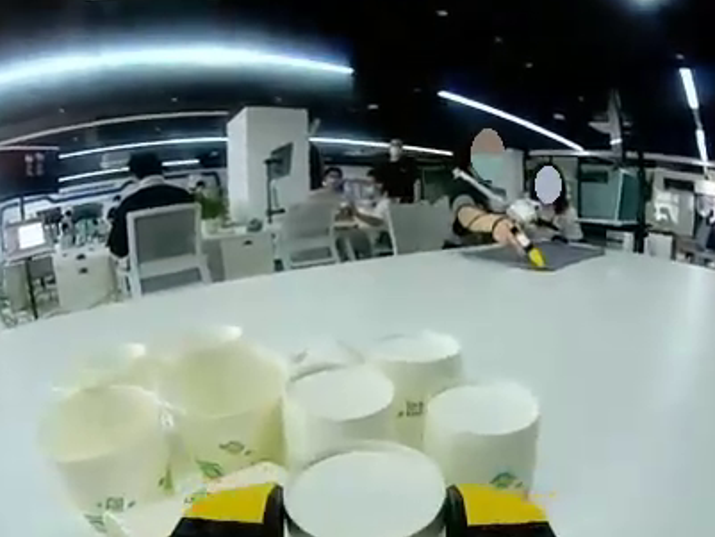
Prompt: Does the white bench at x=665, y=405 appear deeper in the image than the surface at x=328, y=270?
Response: no

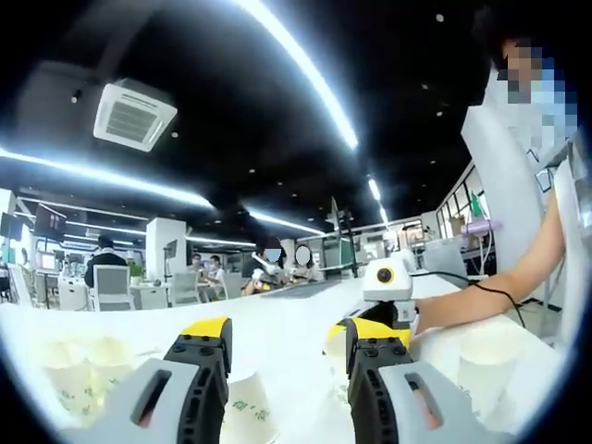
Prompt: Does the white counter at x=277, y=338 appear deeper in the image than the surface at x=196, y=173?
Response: no

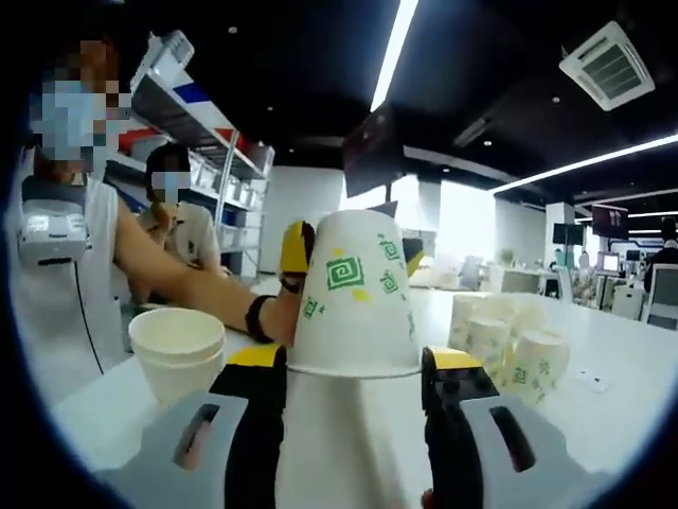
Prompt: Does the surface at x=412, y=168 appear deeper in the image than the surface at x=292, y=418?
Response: yes

